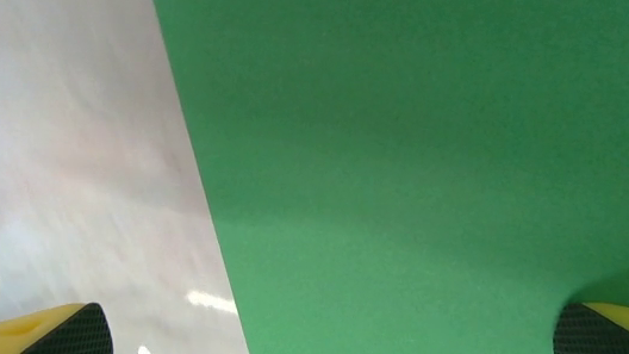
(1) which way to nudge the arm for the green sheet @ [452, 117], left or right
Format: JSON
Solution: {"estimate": "right"}
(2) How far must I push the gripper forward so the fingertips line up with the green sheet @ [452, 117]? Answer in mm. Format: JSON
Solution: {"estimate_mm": 8}
